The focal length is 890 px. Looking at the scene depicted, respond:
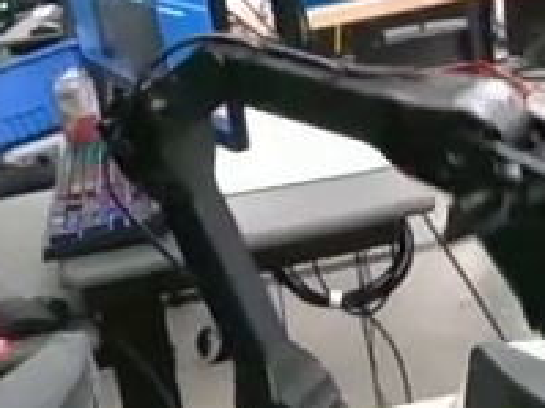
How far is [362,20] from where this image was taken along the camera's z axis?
105.34 inches

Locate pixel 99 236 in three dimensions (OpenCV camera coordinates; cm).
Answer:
(-21.2, 4.1, 107.0)

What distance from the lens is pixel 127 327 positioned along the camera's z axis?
1060 mm

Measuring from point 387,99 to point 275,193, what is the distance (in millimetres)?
622

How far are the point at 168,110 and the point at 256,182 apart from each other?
1.864 feet

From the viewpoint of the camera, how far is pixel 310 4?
2.65 m

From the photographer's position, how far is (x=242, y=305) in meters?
0.69

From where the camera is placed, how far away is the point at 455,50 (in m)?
3.22

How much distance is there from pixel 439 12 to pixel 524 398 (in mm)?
2954

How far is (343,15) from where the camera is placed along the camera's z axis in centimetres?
261.2

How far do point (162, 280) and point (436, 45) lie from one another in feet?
7.74

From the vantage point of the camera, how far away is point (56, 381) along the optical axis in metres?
0.09

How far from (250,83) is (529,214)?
0.20 m

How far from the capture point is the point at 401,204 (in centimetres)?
111.4

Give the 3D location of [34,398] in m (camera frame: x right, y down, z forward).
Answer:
(-0.023, 0.019, 0.083)

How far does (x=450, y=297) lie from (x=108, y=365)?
1939 millimetres

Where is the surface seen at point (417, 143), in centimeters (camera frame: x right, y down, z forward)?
(8.8, -3.7, 55.5)

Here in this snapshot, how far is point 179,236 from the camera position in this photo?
0.69m
